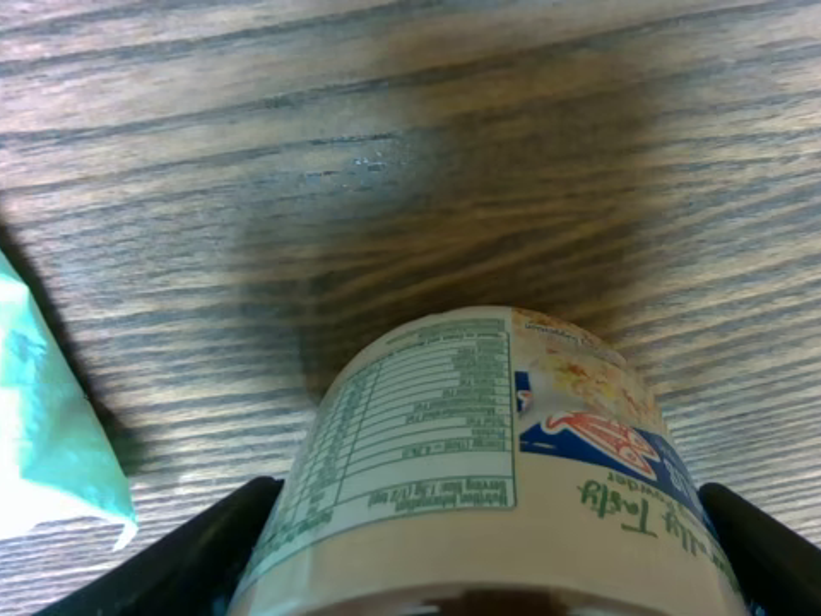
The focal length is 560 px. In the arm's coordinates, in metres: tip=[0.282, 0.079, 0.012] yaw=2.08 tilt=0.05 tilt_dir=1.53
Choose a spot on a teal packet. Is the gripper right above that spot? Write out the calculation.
Teal packet: pixel (36, 471)
Spot straight below the gripper: (488, 435)
Offset right in the picture ≈ -0.077 m
Offset up in the picture ≈ 0.006 m (as if seen from straight overhead; perspective puts the point's pixel below the landing spot)
Picture right, in the arm's axes = (cos(yaw), sin(yaw)) = (cos(2.08), sin(2.08)) = (-0.487, 0.873)
Picture up, in the arm's axes = (-sin(yaw), cos(yaw)) = (-0.873, -0.487)
Move = offset right · picture right + offset up · picture up = -0.077 · (-0.487, 0.873) + 0.006 · (-0.873, -0.487) = (0.032, -0.070) m
Target = tip + move = (0.282, 0.079) + (0.032, -0.070) = (0.314, 0.009) m
Distance to move = √(0.032² + (-0.070)²) = 0.077 m
Lined up (within 0.02 m)? 0.077 ≥ 0.02, so no
